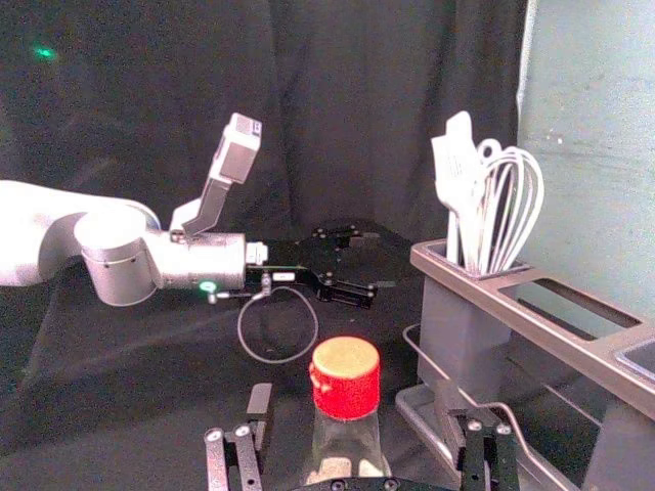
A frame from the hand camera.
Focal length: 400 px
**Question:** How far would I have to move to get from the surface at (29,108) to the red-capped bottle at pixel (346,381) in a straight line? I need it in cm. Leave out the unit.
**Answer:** 73.7

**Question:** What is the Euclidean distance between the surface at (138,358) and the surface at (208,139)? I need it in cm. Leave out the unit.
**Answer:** 44.0

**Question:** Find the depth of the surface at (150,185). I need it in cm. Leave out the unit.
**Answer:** 74.2

